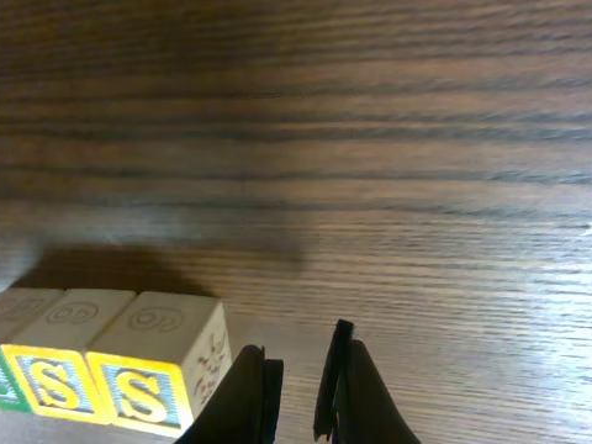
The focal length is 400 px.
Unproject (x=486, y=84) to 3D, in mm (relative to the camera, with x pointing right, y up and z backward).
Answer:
(42, 31, -90)

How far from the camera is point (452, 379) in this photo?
0.125 m

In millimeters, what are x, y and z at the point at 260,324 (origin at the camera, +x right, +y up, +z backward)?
(-12, -34, -132)

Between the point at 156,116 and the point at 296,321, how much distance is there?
75 mm

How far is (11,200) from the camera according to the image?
133 mm

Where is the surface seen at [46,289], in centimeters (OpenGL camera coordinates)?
(-9.4, -2.5, -14.5)

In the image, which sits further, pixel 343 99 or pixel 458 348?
pixel 458 348

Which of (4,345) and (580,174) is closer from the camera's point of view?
(580,174)

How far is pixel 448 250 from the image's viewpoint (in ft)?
0.354

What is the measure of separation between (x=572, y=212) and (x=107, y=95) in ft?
0.404

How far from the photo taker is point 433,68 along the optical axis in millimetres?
91

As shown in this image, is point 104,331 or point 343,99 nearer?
point 343,99

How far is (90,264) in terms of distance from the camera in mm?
137

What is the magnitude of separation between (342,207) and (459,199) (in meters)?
0.029

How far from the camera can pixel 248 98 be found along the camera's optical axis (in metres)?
0.101

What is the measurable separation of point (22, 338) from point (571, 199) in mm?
155

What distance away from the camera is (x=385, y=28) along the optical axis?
0.294 feet

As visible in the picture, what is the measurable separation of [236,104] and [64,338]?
8.6cm

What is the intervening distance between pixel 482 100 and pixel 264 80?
51mm

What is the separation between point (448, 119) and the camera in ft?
0.310

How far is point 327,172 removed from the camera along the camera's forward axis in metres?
0.105
